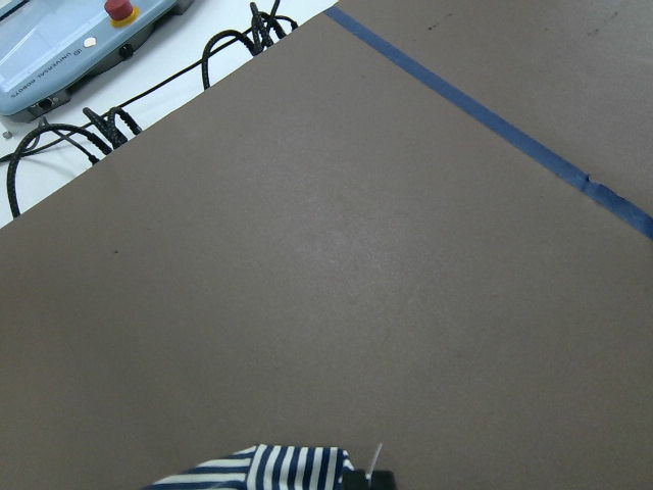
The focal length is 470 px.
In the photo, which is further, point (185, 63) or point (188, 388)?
point (185, 63)

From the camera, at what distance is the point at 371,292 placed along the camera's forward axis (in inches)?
9.13

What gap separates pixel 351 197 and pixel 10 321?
207 millimetres

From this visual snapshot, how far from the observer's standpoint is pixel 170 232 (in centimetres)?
27.8

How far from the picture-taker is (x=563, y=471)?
17.8 cm

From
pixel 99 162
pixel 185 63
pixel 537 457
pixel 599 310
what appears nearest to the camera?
pixel 537 457

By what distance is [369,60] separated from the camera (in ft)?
1.04

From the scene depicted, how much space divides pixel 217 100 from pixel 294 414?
221 millimetres

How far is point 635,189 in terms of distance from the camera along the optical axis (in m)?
0.23

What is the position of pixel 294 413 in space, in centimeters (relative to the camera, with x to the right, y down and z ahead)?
(-1.5, 7.6, 20.9)

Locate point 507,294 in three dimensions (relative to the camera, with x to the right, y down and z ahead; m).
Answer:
(0.083, 0.023, 0.217)

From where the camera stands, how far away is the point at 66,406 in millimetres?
234

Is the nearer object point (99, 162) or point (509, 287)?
point (509, 287)

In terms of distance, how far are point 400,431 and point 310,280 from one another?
0.277 ft

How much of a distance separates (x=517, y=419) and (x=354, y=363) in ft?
0.23

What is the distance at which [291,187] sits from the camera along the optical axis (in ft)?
0.91

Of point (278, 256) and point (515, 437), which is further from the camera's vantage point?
point (278, 256)

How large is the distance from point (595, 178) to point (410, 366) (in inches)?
5.29

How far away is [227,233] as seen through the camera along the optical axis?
0.27 metres

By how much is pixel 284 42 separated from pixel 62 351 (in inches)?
9.88

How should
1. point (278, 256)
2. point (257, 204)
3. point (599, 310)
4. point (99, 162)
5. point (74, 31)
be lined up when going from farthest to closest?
point (74, 31), point (99, 162), point (257, 204), point (278, 256), point (599, 310)

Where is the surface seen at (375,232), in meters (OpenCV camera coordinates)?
(0.025, -0.006, 0.249)

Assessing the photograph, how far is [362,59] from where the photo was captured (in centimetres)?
31.8
